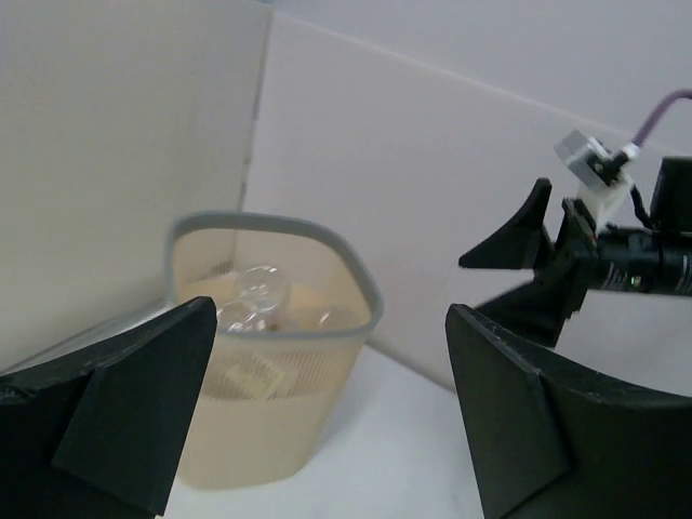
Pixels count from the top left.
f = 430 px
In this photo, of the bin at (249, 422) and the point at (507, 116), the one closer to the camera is the bin at (249, 422).
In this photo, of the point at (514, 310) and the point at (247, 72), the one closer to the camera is the point at (514, 310).
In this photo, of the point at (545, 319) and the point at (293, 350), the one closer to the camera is the point at (545, 319).
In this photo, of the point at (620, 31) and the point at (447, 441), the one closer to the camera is the point at (620, 31).
